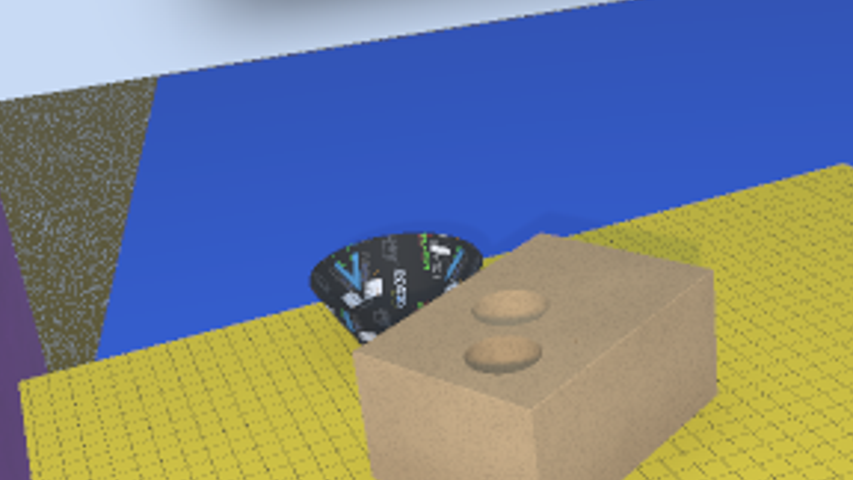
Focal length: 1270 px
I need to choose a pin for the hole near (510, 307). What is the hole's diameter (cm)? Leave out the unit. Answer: 4
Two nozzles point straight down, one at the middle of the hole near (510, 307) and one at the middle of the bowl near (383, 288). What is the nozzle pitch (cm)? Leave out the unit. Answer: 15
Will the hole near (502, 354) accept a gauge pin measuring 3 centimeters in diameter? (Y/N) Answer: Y
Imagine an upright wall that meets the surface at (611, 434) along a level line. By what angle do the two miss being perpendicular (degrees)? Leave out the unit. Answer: 90
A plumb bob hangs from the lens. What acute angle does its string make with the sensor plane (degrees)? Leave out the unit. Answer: 24
